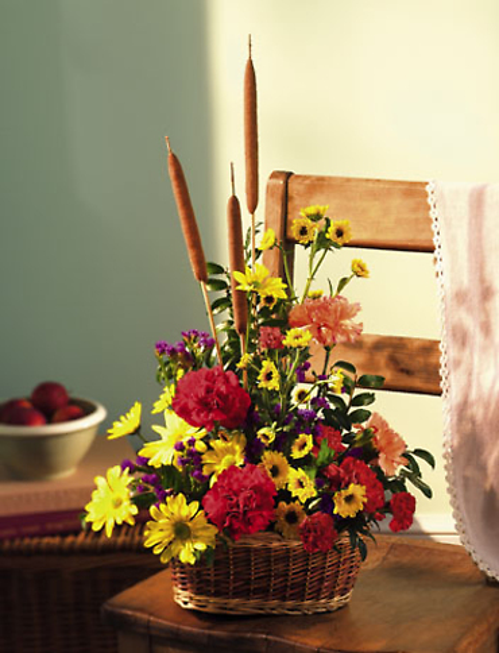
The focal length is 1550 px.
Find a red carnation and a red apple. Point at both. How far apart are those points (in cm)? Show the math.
Red carnation: at (211, 398), depth: about 155.5 cm
Red apple: at (26, 417), depth: about 205.6 cm
Offset in the image plane: about 26.3 cm
Depth offset = 205.6 - 155.5 = 50.1 cm
Distance = sqrt(offset in the image plane^2 + depth offset^2) = sqrt(26.3^2 + 50.1^2) = 56.6 cm
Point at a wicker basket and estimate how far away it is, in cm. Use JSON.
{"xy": [269, 578], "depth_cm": 163.2}
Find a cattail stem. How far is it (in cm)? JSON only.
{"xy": [250, 139], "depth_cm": 160.6}
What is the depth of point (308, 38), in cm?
224.7
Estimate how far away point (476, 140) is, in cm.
227.2
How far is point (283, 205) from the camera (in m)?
2.076
